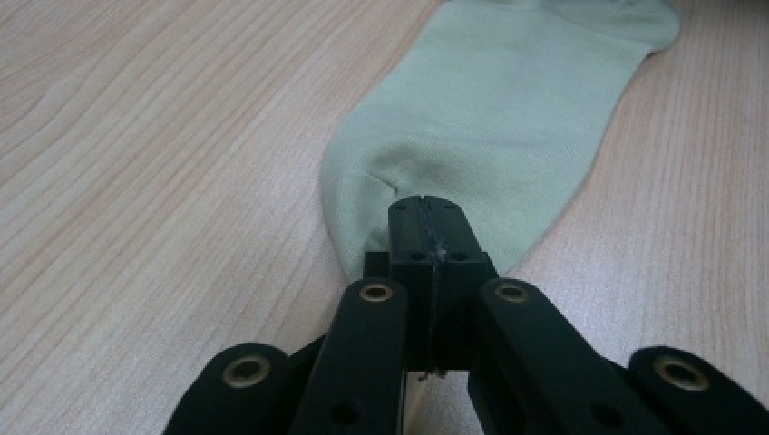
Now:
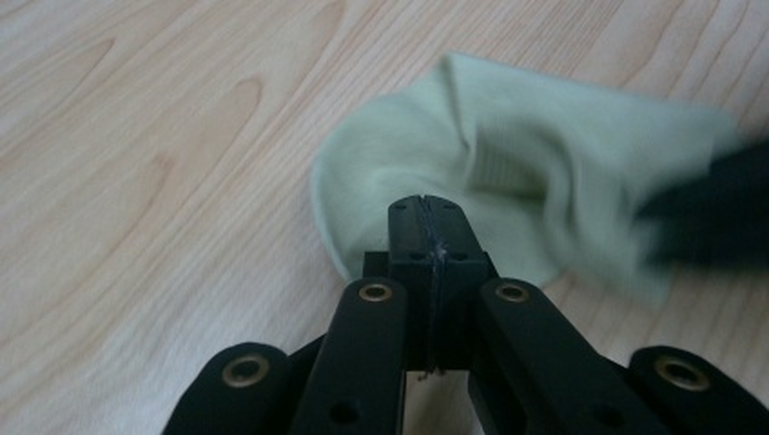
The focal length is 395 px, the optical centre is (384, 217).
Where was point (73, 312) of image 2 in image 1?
out of view
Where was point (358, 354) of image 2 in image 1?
on the gripper
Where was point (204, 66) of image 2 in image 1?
out of view
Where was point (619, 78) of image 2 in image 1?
out of view
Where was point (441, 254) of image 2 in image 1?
on the gripper
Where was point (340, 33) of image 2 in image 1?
out of view
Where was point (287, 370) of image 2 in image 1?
on the gripper
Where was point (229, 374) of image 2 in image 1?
on the gripper
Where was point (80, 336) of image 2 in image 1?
out of view
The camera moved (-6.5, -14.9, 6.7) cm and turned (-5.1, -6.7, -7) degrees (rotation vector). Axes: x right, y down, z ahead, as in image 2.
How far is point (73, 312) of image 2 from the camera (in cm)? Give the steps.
In image 1: out of view, so can't triangulate
Estimated depth ≈ 11.0 cm
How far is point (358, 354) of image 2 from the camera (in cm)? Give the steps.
In image 1: it moves with the camera, so can't triangulate
Estimated depth ≈ 5.7 cm
